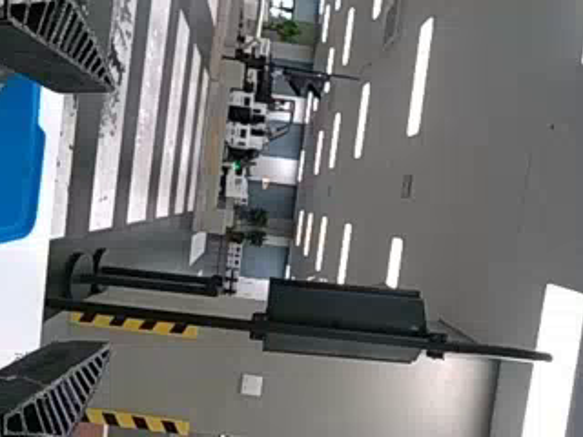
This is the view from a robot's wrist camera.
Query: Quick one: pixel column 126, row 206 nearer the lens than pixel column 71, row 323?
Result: Nope.
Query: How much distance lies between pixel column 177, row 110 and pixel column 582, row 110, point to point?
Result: Approx. 12.5 ft.
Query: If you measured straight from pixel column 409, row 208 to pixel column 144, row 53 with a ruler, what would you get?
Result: Approx. 9.8 ft.
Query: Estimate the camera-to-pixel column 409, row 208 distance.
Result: Approx. 14.2 ft.
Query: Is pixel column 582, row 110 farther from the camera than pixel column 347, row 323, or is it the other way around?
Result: Pixel column 582, row 110.
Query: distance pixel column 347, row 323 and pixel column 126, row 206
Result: Approx. 7.2 ft.
